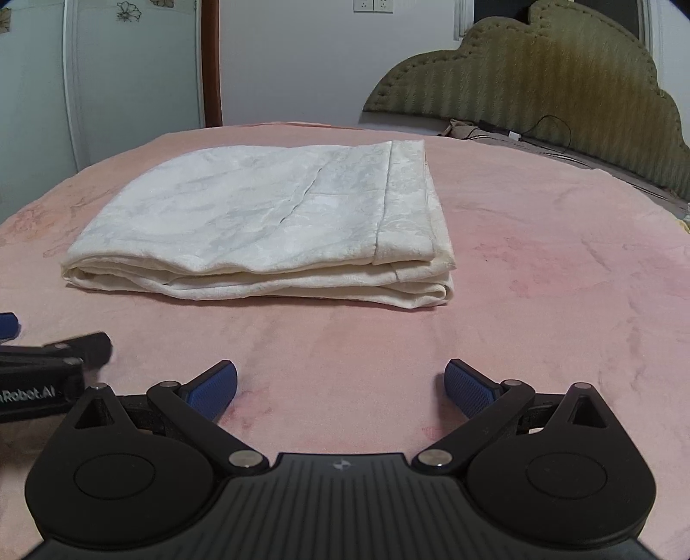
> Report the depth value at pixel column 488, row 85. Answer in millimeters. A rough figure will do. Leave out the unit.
998
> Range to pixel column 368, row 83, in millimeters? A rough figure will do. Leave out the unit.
1142
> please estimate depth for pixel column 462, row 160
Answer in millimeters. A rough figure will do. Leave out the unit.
467
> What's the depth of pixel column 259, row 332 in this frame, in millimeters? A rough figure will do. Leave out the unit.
170
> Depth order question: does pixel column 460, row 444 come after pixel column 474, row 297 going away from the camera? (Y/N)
N.
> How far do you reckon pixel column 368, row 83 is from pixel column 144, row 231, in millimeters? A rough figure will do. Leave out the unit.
1287
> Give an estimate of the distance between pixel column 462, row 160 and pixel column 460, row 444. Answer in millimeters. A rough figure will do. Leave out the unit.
503
